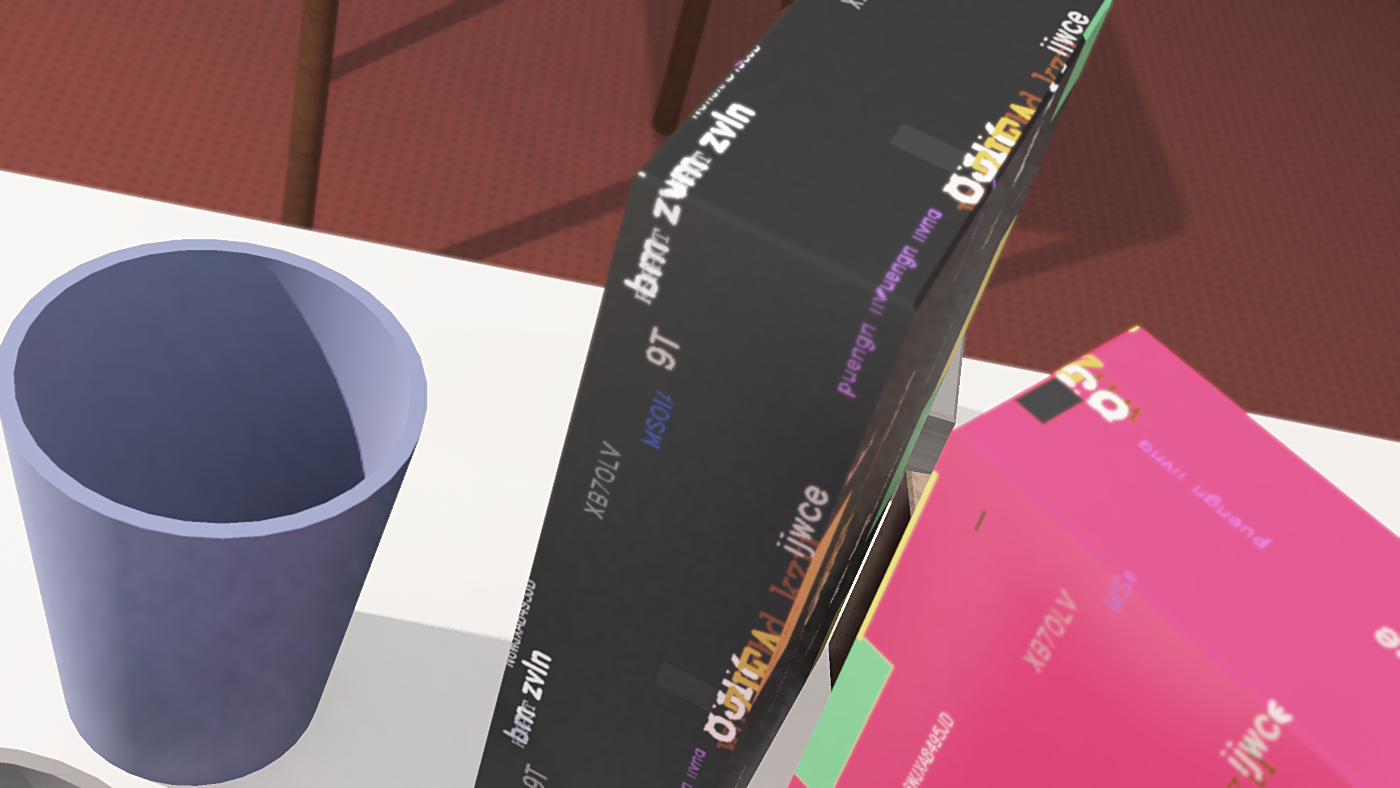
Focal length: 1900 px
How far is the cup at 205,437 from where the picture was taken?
36.7 cm.
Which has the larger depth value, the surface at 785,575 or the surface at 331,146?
The surface at 331,146.
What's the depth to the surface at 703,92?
217.1 cm.
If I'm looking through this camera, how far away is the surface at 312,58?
154.1 cm.
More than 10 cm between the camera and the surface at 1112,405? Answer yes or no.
Yes.
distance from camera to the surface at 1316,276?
219.1 cm.
